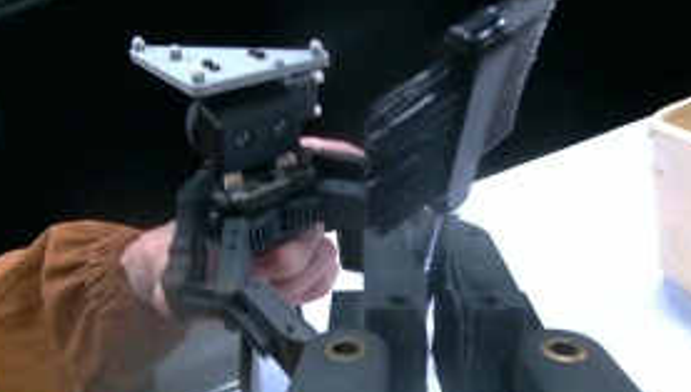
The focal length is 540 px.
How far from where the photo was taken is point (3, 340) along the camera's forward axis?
0.297 m

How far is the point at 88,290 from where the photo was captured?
29.4cm

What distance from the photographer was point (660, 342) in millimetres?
290

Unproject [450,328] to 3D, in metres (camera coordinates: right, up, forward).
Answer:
(0.017, -0.021, 0.084)

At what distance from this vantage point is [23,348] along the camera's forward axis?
298mm

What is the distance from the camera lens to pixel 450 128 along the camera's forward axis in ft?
0.254

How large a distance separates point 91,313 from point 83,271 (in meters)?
0.023

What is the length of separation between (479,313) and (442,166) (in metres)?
0.022

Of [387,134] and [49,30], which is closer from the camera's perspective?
[387,134]

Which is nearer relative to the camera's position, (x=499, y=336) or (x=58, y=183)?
(x=499, y=336)

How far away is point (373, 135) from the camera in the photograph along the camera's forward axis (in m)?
0.071

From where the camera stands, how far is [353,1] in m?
0.791

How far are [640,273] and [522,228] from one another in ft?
0.356

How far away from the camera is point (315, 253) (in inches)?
10.96

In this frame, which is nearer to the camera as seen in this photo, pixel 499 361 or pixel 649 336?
pixel 499 361

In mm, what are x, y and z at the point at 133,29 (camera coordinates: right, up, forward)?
(-287, 226, 764)

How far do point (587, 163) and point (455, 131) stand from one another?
47.1 cm

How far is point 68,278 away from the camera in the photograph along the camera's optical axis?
29.4 cm

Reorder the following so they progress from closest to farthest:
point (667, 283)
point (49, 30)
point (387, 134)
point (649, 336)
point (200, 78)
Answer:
point (387, 134) < point (200, 78) < point (649, 336) < point (667, 283) < point (49, 30)

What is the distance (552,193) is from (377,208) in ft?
1.414

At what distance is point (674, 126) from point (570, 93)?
0.616 m

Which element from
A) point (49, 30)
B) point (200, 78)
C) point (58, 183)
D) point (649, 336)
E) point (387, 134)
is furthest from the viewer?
point (58, 183)

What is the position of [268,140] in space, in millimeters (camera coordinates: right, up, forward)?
(-35, 25, 252)
